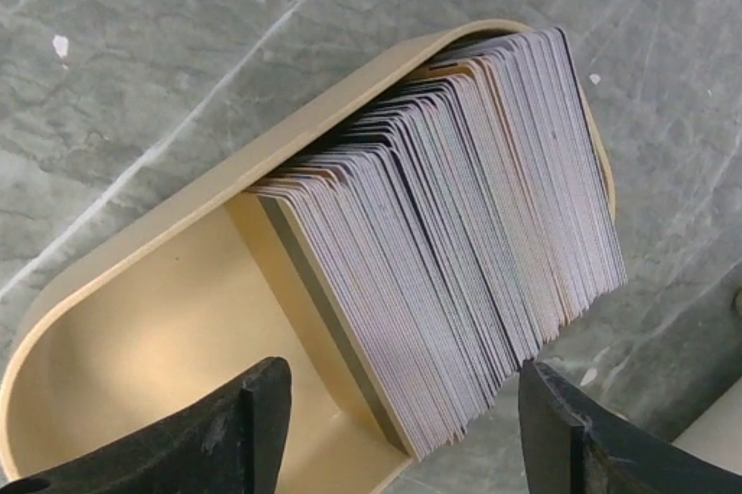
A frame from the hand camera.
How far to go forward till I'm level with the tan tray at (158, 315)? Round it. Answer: 3 centimetres or so.
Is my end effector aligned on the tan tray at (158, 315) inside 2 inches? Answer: No.
